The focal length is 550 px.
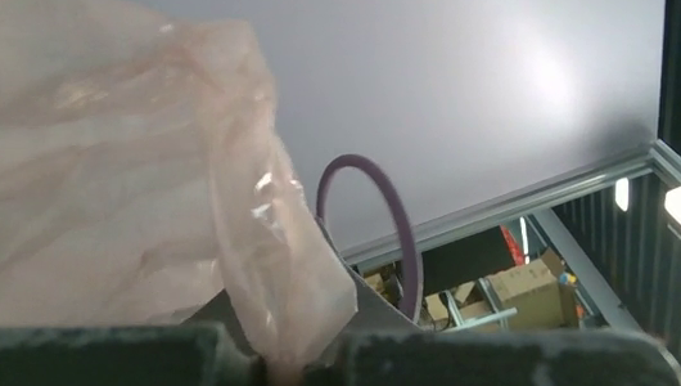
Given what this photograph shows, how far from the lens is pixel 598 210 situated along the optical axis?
4.032 meters

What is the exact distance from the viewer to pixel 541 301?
3.886m

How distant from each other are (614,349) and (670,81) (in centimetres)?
314.7

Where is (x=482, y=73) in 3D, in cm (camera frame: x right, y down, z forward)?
(18.9, -16.0, 74.5)

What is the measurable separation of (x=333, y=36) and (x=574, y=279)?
3987 mm

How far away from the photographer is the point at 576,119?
826 mm

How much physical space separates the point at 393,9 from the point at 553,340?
669 millimetres

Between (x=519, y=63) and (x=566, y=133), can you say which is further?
(x=566, y=133)

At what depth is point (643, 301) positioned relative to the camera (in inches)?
150.18

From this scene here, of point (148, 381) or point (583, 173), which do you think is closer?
point (148, 381)

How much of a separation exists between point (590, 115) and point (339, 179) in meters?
0.381

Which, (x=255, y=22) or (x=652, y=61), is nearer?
(x=255, y=22)

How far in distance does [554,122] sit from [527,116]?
4.8 centimetres

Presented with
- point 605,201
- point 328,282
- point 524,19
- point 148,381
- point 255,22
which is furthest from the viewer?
point 605,201

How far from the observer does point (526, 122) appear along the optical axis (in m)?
0.812

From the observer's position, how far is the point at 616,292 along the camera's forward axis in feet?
13.525

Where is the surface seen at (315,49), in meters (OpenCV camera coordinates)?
(-0.032, -0.177, 0.671)

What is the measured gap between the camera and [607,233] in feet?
13.194

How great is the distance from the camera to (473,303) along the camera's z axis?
4152 mm

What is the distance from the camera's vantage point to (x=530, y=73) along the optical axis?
759mm

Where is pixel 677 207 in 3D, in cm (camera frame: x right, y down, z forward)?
(45.7, 1.9, 77.8)

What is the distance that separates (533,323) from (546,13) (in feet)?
11.857

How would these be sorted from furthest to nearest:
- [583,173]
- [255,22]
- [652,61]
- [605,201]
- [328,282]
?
1. [605,201]
2. [583,173]
3. [652,61]
4. [255,22]
5. [328,282]
